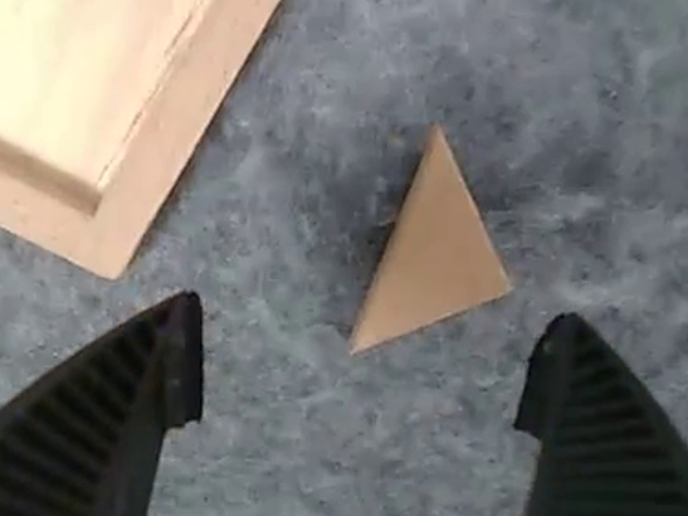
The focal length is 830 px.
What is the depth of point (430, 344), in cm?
17.7
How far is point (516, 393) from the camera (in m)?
0.182
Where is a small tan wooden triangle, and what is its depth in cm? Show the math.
Pixel: (441, 270)
Edge pixels: (391, 239), (509, 285)
Span in the image = √((509 − 391)² + (285 − 239)²) = 127 px
Physical span ≈ 2.5 cm
Depth = focal length × physical span / span in the image = 830 × 2.5 / 127 = 16.3 cm
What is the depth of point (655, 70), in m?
0.166
